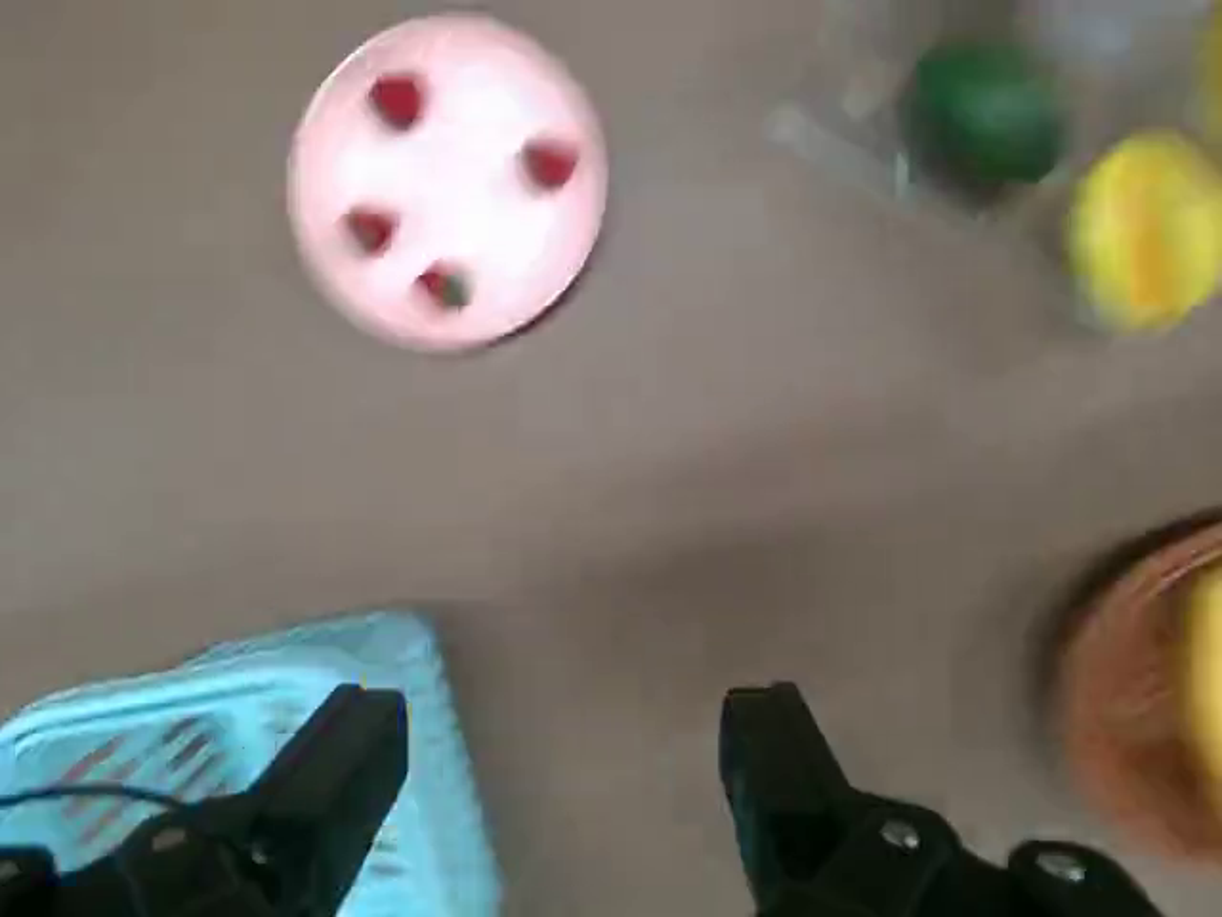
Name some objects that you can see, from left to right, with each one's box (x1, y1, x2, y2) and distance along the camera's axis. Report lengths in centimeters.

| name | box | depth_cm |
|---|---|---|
| light blue plastic basket | [0, 611, 500, 917] | 53.1 |
| pink plate | [288, 15, 607, 352] | 48.2 |
| red strawberry | [344, 206, 397, 254] | 48.2 |
| red strawberry | [369, 73, 426, 130] | 46.3 |
| red strawberry | [416, 262, 470, 309] | 48.7 |
| red strawberry | [521, 138, 579, 191] | 46.4 |
| clear plastic container | [768, 0, 1211, 290] | 46.5 |
| green avocado | [901, 44, 1065, 187] | 40.2 |
| brown woven basket | [1054, 523, 1222, 864] | 52.0 |
| yellow fruit | [1069, 132, 1222, 331] | 40.3 |

